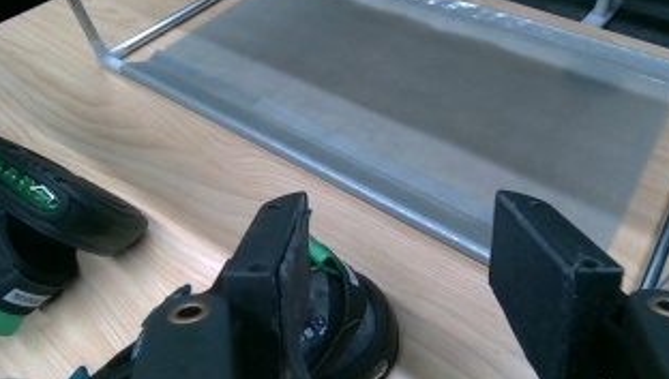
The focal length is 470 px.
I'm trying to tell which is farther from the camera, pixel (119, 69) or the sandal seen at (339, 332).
Pixel (119, 69)

